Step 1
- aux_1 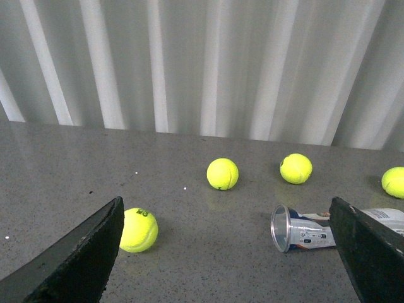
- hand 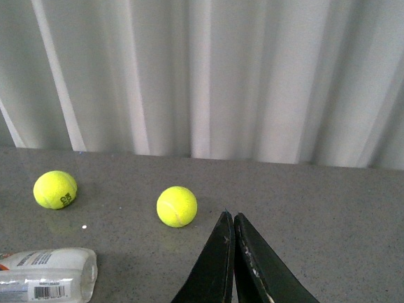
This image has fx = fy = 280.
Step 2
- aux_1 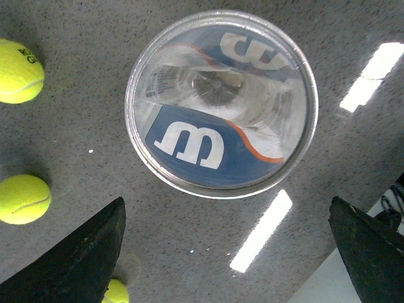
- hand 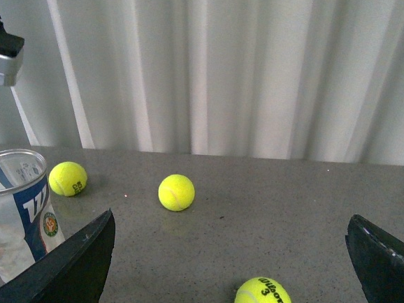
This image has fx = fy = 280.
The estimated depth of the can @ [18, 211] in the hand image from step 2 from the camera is 24.7 cm.
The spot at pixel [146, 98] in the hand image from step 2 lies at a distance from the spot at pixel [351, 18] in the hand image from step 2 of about 46.2 cm.
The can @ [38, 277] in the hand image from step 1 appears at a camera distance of 31.4 cm.
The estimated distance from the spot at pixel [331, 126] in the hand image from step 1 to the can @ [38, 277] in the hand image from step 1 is 61.3 cm.
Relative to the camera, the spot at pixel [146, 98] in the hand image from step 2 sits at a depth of 65.2 cm.
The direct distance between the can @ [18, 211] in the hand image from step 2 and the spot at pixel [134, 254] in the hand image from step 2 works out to 22.6 cm.
